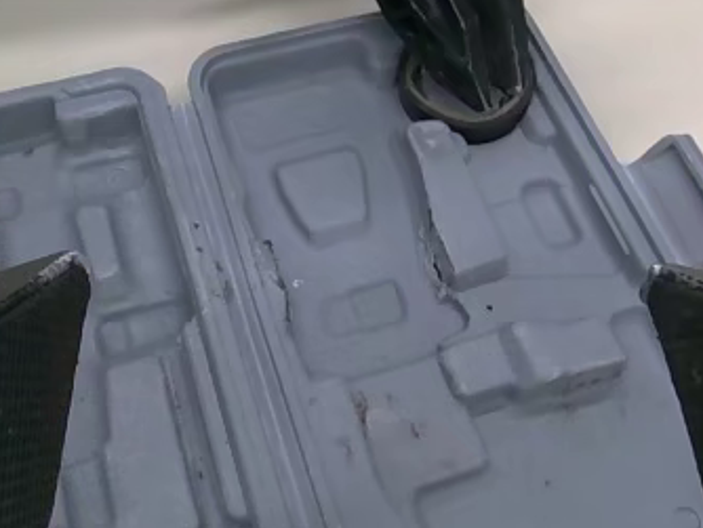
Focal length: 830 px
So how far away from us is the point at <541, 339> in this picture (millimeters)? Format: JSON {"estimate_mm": 236}
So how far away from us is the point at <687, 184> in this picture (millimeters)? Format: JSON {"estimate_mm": 246}
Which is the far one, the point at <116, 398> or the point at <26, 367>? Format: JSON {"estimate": "point at <116, 398>"}
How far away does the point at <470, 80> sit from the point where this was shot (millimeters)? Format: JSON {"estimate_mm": 254}
